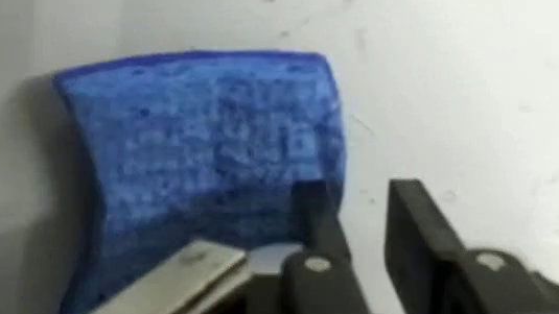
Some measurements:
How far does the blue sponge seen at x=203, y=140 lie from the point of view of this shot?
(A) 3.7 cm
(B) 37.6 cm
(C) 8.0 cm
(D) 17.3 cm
D
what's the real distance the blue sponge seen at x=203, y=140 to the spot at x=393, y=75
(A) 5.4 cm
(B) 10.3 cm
A
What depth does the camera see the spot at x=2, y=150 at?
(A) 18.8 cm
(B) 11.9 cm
A
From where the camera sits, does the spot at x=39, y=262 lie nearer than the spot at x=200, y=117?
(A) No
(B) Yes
A
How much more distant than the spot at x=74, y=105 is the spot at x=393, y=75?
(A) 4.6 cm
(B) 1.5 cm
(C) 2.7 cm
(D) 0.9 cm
C
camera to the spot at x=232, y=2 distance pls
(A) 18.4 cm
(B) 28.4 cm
A
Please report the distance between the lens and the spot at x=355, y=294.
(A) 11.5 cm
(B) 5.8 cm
A
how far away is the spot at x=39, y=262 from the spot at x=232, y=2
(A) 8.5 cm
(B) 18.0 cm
A
